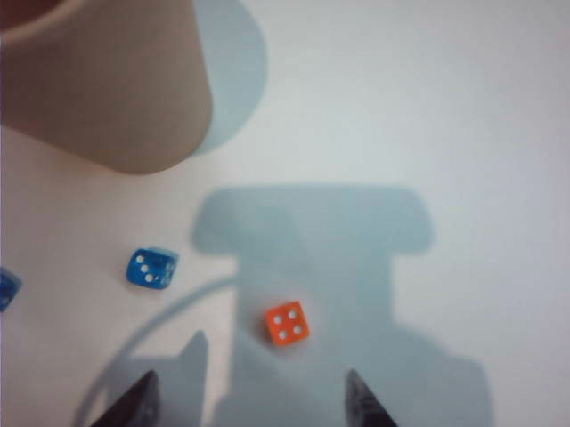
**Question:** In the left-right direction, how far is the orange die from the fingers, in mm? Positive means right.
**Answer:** +7

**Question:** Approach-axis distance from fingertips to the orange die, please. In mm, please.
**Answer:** 31

